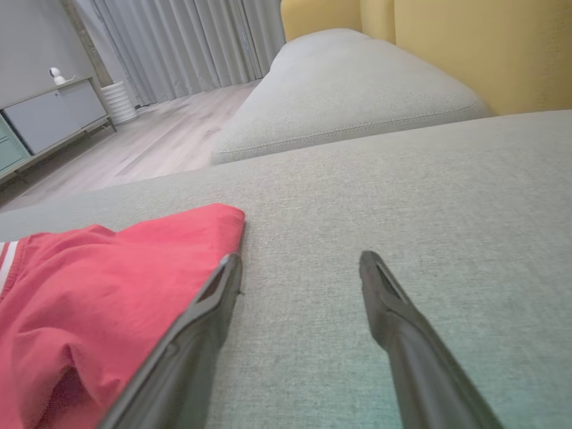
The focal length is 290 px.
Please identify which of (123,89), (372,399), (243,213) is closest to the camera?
(372,399)

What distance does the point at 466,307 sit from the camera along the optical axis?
0.473ft

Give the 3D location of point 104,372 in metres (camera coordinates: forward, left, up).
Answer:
(0.130, 0.083, -0.072)

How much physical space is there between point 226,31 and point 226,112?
1.42 meters

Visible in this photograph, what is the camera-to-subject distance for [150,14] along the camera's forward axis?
3275 millimetres

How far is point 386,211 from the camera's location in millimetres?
221

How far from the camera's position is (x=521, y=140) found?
27.8 cm

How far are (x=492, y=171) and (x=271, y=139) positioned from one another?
0.40m

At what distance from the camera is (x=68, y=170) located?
2.12 meters

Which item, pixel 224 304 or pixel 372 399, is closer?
pixel 224 304

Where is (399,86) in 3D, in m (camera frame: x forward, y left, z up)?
(0.588, -0.223, 0.251)

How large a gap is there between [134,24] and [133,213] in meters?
3.94

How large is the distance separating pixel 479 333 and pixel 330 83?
2.218 feet

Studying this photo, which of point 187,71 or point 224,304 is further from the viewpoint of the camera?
point 187,71

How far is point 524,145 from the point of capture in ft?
0.88

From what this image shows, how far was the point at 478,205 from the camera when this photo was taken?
205mm

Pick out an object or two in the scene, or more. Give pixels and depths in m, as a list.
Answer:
- garment (93, 285): 0.164 m

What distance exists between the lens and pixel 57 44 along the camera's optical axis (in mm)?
2710
